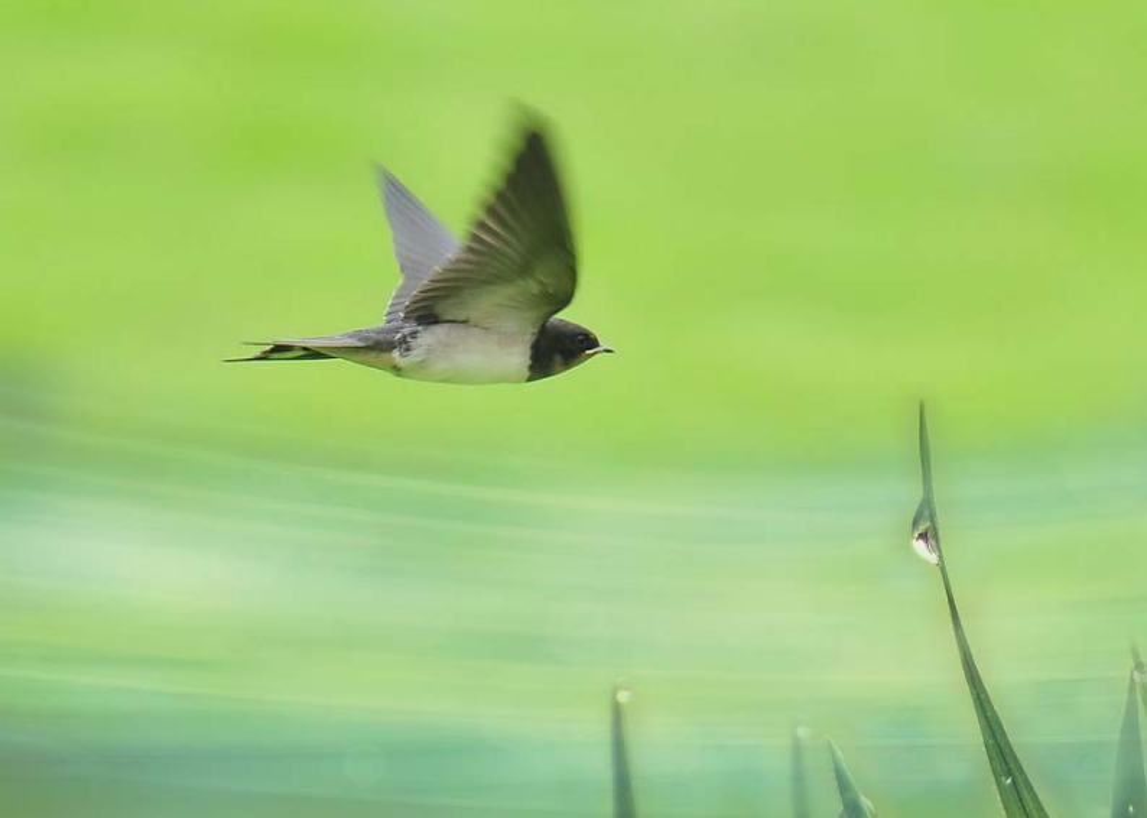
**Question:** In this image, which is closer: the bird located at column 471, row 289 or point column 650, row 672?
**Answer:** bird located at column 471, row 289

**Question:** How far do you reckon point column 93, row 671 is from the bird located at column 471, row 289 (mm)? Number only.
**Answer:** 435

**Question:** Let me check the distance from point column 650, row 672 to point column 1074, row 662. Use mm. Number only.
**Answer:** 226

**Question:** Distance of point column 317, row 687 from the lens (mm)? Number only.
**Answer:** 1184

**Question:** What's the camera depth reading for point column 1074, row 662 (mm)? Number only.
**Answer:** 1188

